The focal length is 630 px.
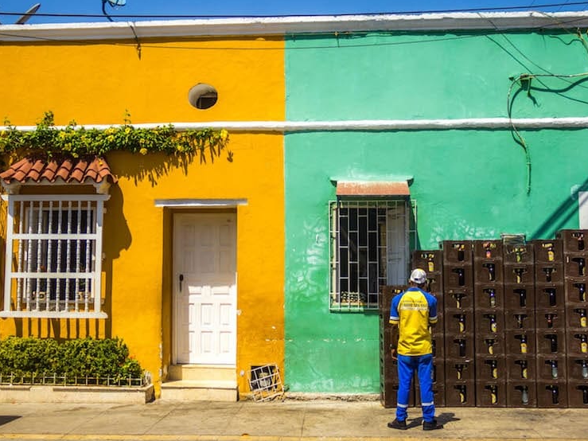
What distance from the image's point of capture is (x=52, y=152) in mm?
8788

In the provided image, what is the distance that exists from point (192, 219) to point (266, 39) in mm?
2746

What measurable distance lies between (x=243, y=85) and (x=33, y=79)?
3015 millimetres

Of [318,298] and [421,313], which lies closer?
[421,313]

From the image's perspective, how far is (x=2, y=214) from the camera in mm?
8887

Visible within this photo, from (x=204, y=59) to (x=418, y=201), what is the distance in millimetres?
3563

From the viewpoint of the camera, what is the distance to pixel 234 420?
290 inches

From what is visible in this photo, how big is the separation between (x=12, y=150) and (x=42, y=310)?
2.27 m

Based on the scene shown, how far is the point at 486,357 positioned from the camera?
785cm

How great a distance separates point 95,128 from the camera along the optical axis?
8772 mm

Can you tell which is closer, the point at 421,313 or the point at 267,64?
the point at 421,313

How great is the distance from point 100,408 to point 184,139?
3.68m

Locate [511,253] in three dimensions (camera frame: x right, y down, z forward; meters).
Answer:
(2.74, 0.42, 7.99)

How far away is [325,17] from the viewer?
342 inches

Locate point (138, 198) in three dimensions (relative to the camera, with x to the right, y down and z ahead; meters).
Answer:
(-2.15, -0.30, 8.78)

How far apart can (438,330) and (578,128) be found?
3.36 m

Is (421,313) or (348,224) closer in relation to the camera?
(421,313)

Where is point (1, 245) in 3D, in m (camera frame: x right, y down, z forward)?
(-4.07, 0.35, 8.87)

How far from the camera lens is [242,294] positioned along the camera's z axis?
28.3 feet

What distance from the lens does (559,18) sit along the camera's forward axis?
8548 mm

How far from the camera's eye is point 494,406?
7802mm
